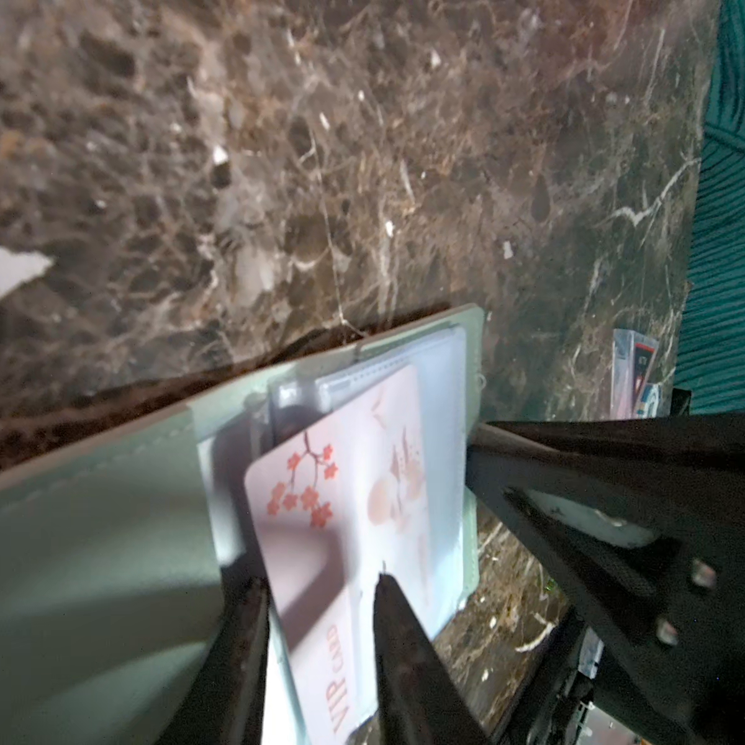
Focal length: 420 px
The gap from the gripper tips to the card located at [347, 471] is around 3cm.
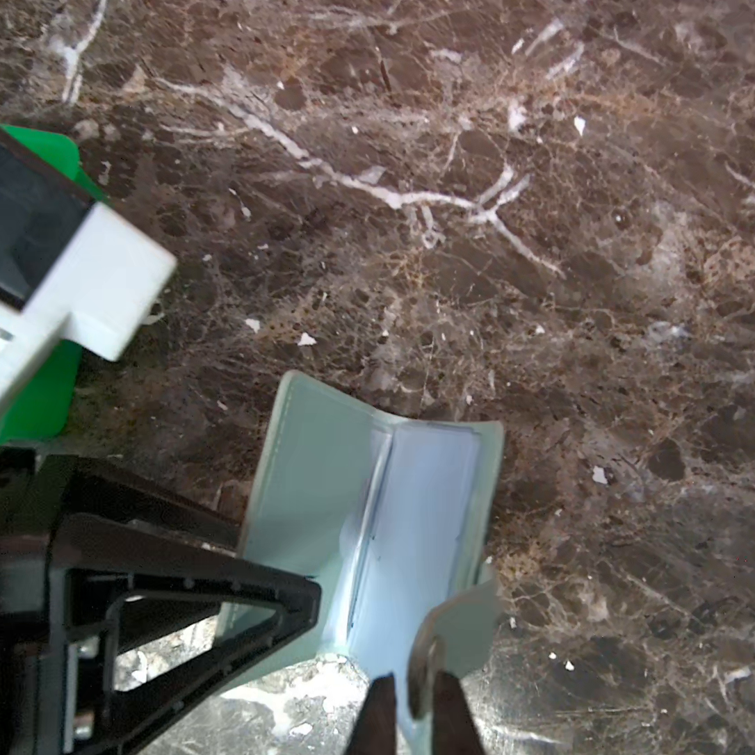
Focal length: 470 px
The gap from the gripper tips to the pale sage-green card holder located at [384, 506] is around 11cm.
